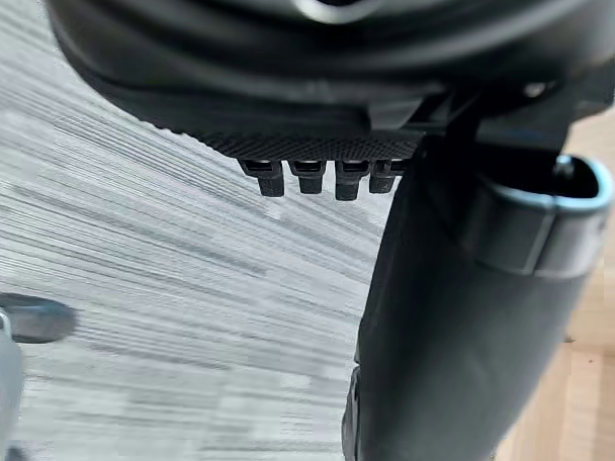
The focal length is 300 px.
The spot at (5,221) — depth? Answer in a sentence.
Looking through the camera, the spot at (5,221) is about 48.1 cm away.

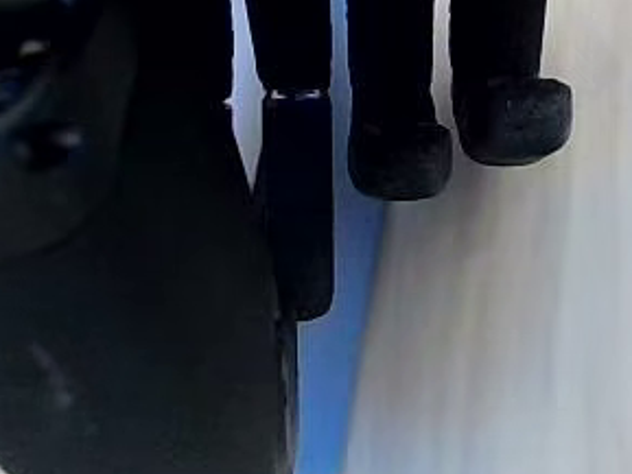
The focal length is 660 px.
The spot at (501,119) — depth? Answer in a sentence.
Looking through the camera, the spot at (501,119) is about 11.3 cm away.

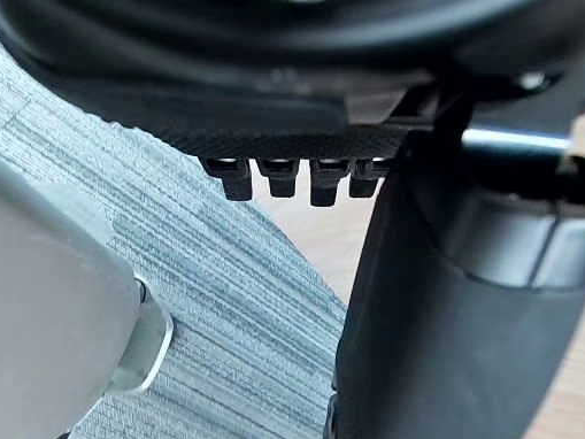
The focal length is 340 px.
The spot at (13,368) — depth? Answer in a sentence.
Looking through the camera, the spot at (13,368) is about 12.2 cm away.

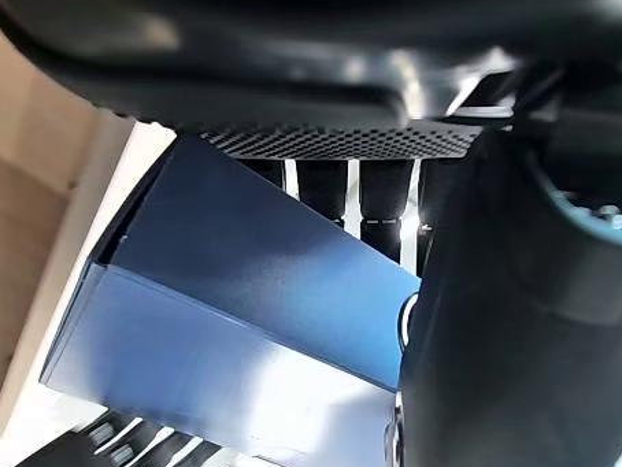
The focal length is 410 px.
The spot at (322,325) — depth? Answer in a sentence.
Looking through the camera, the spot at (322,325) is about 9.7 cm away.

